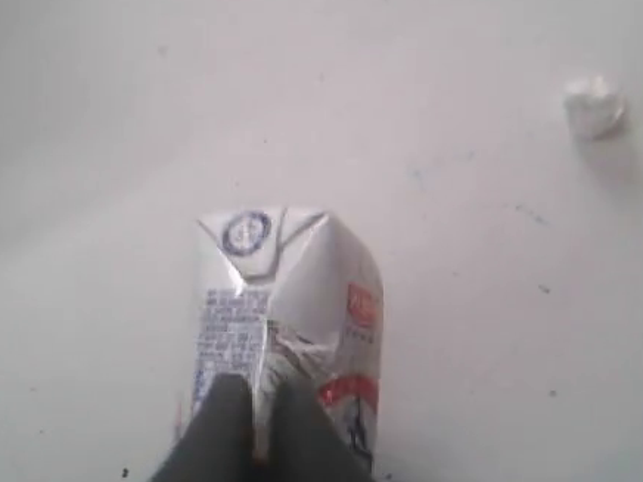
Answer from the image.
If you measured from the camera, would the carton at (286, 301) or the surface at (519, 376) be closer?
the carton at (286, 301)
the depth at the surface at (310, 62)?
about 27.0 cm
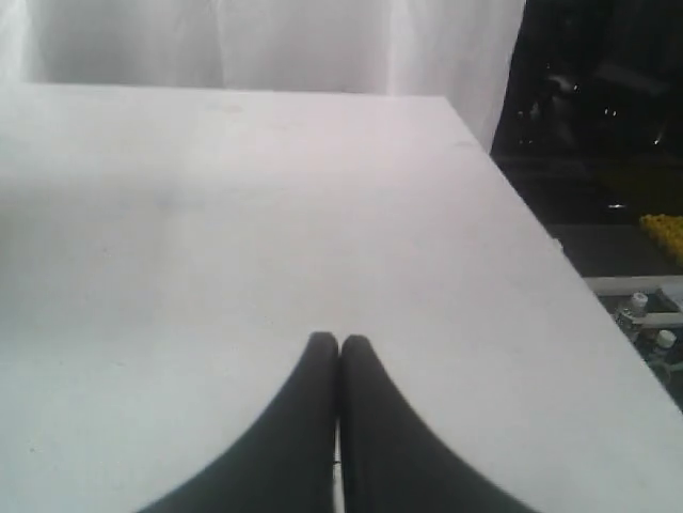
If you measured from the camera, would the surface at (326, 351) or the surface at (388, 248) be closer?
the surface at (326, 351)
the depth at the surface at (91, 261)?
about 39.4 cm
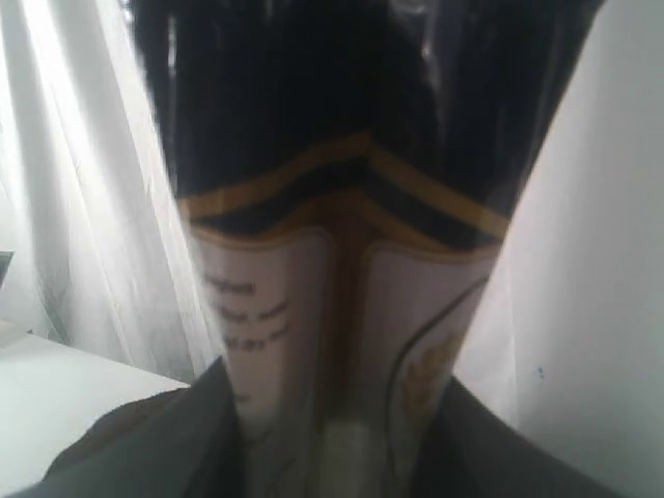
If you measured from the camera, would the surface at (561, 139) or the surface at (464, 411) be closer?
the surface at (464, 411)
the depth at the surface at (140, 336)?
about 100.0 cm
